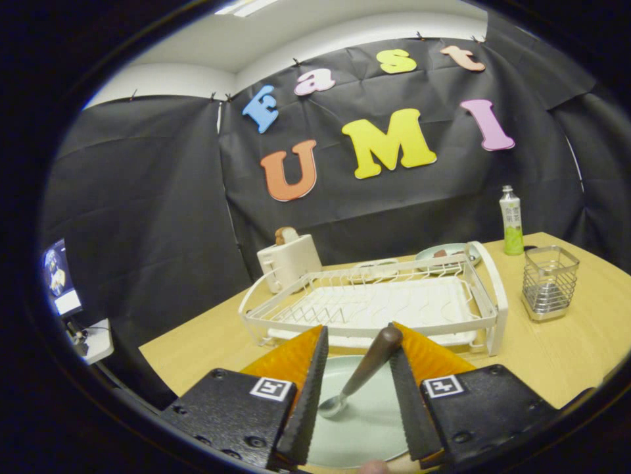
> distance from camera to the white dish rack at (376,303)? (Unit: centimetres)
41.3
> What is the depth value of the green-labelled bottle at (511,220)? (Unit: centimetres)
38.3
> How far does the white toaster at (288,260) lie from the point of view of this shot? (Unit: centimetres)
62.0
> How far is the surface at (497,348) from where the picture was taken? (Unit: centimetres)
15.2
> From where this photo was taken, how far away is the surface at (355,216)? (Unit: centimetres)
88.6
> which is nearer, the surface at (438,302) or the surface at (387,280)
surface at (438,302)
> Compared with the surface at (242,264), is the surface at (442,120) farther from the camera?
no
